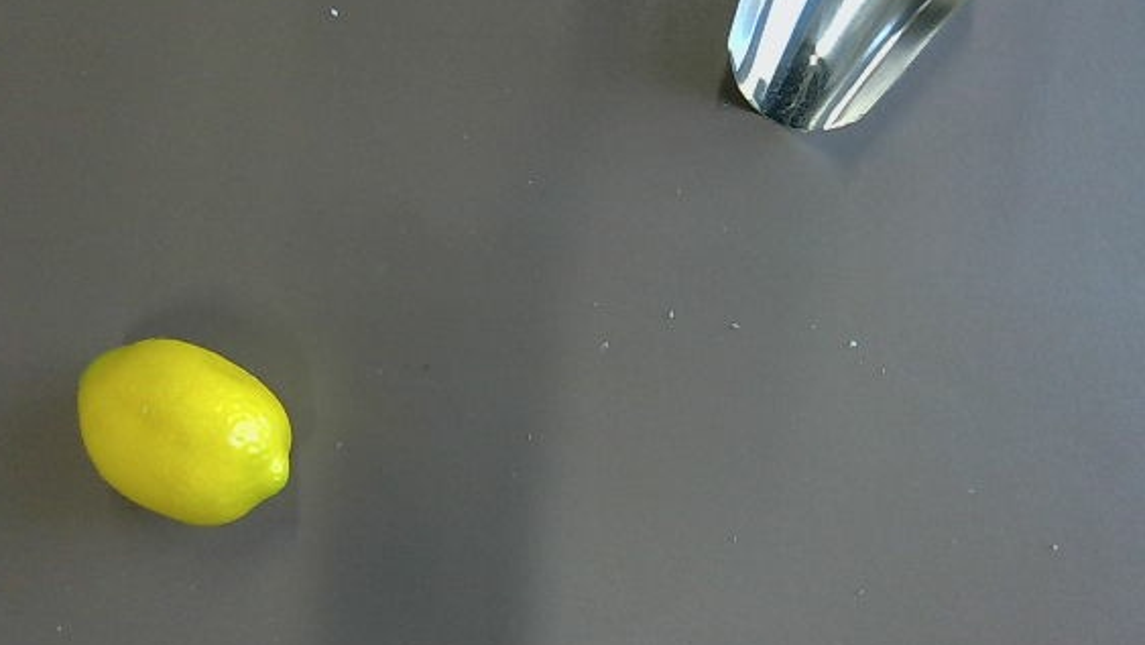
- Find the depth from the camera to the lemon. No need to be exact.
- 353 mm
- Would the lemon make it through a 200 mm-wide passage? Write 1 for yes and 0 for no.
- 1
